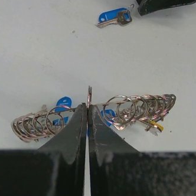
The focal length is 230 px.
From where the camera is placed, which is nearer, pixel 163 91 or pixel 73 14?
pixel 163 91

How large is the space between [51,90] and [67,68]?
0.039m

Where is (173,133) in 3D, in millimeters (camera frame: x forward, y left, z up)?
(313, -101, -46)

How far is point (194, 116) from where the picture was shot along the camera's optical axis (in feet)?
1.039

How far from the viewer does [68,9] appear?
361 millimetres

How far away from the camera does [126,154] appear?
3.6 centimetres

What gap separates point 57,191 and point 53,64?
31.2 centimetres

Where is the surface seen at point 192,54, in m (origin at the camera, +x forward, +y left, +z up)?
(0.335, -0.137, 0.063)

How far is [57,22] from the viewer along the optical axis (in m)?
0.357

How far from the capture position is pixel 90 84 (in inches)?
13.08

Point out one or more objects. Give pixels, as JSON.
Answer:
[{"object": "keyring", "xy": [134, 111]}]

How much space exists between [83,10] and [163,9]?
0.125 m

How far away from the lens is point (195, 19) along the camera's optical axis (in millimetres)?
346

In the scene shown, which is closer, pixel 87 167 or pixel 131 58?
pixel 87 167

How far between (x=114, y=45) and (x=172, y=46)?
0.282 ft

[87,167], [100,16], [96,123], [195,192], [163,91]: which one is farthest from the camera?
[100,16]

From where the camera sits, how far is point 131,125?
31.6 cm

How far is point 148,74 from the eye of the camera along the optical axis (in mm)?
331
